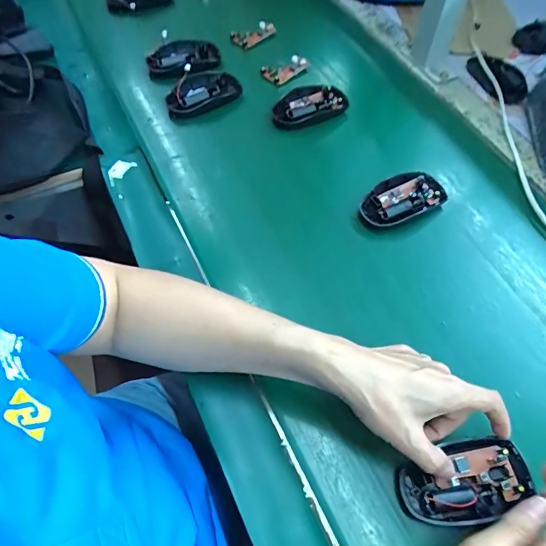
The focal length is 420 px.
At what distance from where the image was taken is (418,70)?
0.63 m

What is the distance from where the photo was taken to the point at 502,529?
261 millimetres

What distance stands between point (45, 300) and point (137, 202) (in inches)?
9.88

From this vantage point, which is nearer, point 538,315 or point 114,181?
point 538,315

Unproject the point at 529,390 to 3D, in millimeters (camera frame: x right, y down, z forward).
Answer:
(252, 116, 395)

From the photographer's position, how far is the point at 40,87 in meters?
0.61

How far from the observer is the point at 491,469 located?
0.33 metres

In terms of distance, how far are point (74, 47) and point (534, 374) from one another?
0.81 m

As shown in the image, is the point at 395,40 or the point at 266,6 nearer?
the point at 395,40

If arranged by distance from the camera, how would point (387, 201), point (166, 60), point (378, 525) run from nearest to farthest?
point (378, 525)
point (387, 201)
point (166, 60)

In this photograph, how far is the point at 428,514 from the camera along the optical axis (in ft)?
1.01

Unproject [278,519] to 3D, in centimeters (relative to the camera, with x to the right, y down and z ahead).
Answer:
(0.4, 19.2, 31.6)

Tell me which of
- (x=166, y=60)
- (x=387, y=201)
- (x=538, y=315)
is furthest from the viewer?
(x=166, y=60)

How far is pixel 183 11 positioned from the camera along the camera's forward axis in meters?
0.80

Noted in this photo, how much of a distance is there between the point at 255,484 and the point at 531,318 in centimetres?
31.2

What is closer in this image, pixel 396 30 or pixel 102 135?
pixel 102 135

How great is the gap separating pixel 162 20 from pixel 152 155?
1.321 ft

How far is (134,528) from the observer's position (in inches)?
9.59

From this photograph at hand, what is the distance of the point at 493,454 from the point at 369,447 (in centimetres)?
10.1

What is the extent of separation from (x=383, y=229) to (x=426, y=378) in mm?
214

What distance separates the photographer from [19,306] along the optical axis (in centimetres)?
25.5

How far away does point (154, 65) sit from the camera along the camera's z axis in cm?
63.3

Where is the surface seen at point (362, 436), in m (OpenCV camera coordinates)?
(0.078, 0.143, 0.354)
